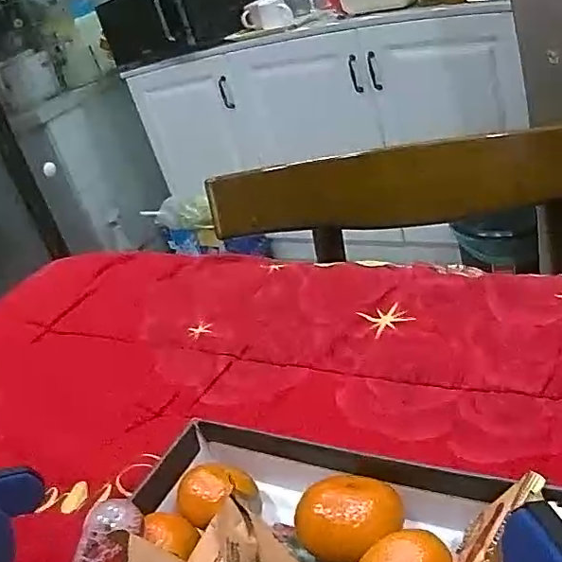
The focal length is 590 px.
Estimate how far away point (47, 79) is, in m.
1.786
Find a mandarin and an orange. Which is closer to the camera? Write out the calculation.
Mandarin: pixel (203, 486), depth ≈ 25.3 cm
Orange: pixel (341, 512), depth ≈ 21.3 cm
Comparison: 21.3 < 25.3
Answer: orange
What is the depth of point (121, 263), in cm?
55.7
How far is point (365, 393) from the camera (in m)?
0.319
